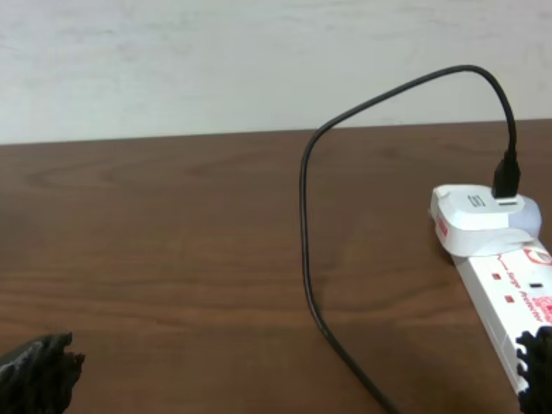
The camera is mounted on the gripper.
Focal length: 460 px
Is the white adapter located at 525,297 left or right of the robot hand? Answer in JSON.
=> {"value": "right"}
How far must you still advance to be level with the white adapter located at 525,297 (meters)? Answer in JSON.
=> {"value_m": 0.177}
